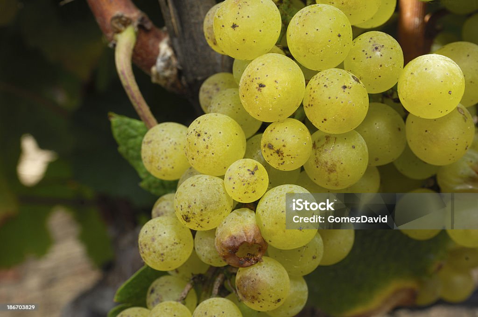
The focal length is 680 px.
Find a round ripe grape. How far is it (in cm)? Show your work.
Pixel: (440, 136)
Edge pixels: (408, 143), (474, 129)
Span in the image = sqrt((474 - 408)^2 + (143 - 129)^2) = 67 px
True span: about 1.4 cm
Distance from the camera = focal length * true span / span in the image = 680 * 1.4 / 67 = 14.2 cm
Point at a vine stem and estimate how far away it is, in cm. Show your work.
Pixel: (129, 76)
Edge pixels: (120, 32), (148, 127)
Span in the image = sqrt((148 - 120)^2 + (127 - 32)^2) = 99 px
True span: about 2.4 cm
Distance from the camera = focal length * true span / span in the image = 680 * 2.4 / 99 = 16.5 cm
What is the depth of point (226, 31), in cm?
13.6
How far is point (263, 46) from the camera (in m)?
0.14
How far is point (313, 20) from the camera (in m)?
0.13
